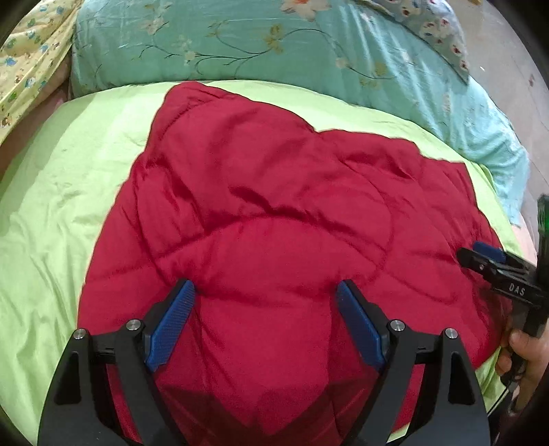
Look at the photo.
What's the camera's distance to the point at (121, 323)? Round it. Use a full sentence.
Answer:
Relative to the camera, the point at (121, 323) sits at a depth of 3 in.
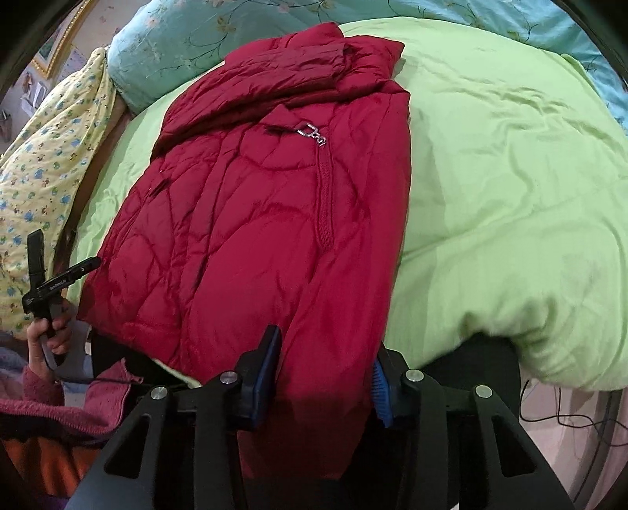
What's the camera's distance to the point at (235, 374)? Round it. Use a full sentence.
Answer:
Relative to the camera, the point at (235, 374) sits at a depth of 3 in.
